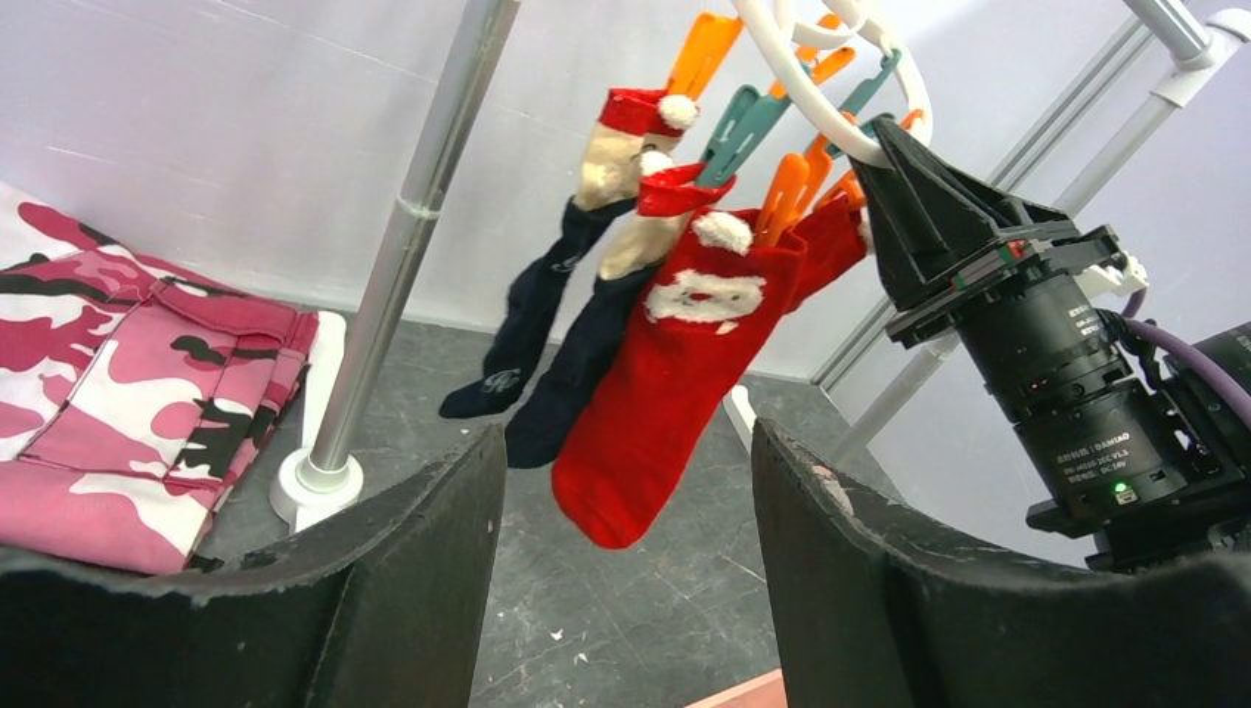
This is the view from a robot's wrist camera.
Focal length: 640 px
Question: Work out whether the grey rack pole at (x=332, y=449) or the red sock at (x=719, y=295) is the more distant one.
[A] the red sock
[B] the grey rack pole
Answer: B

Question: Say how far the orange clip at (x=692, y=58) is from the red sock at (x=719, y=295).
[A] 0.071 m
[B] 0.114 m
[C] 0.044 m
[D] 0.027 m
Answer: B

Question: Could you tell me the width of the red sock at (x=719, y=295)?
[A] 0.065 m
[B] 0.124 m
[C] 0.034 m
Answer: A

Question: camera to the navy sock at (x=509, y=372) distance pls
[A] 0.371 m
[B] 0.701 m
Answer: A

Question: how far is it the navy sock at (x=509, y=372) to the grey rack pole at (x=332, y=449)
[A] 0.247 m
[B] 0.152 m
Answer: B

